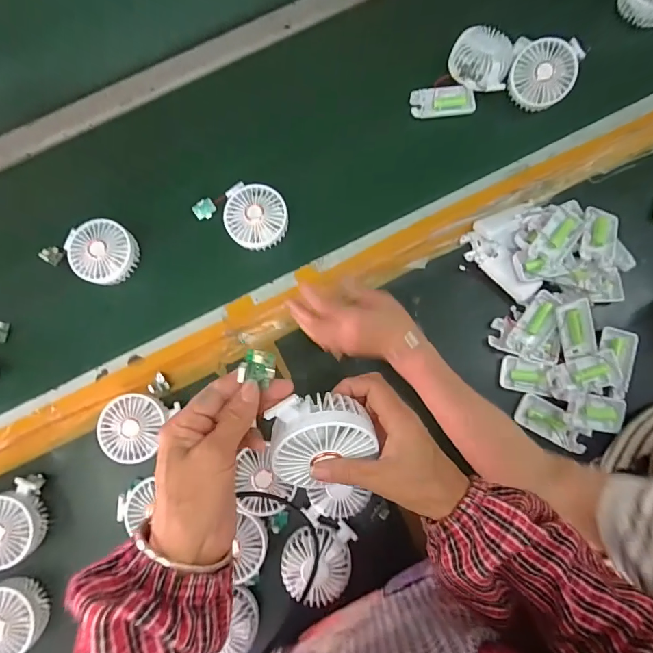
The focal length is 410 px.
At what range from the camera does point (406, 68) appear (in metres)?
0.607

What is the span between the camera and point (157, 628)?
0.704ft

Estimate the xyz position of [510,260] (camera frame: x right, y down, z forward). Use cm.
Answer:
(25.7, -9.2, 56.3)

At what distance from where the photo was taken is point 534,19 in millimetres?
631

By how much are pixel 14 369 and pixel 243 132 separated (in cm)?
48.9

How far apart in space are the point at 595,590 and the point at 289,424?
0.249 m

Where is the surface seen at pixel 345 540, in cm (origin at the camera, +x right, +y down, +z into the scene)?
(2.4, 27.3, 51.7)

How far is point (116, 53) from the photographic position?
0.702 meters

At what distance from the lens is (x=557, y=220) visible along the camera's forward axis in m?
0.557

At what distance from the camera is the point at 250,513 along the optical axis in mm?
514

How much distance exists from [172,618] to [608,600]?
288 millimetres

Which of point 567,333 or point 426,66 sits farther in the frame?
point 426,66

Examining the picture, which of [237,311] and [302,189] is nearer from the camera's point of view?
[237,311]

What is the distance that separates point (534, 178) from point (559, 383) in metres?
0.303

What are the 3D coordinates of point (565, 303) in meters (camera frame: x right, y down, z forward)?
(0.330, -0.032, 0.560)

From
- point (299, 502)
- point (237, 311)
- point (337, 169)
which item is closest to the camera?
point (299, 502)

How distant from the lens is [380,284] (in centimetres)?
59.3

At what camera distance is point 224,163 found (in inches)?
24.98

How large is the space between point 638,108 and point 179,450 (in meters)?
0.775

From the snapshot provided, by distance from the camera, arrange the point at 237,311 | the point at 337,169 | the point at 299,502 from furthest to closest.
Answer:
the point at 337,169
the point at 237,311
the point at 299,502

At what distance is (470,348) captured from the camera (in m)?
0.590

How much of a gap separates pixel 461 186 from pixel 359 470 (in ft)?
1.553

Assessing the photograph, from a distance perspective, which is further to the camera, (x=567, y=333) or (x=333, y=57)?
(x=333, y=57)
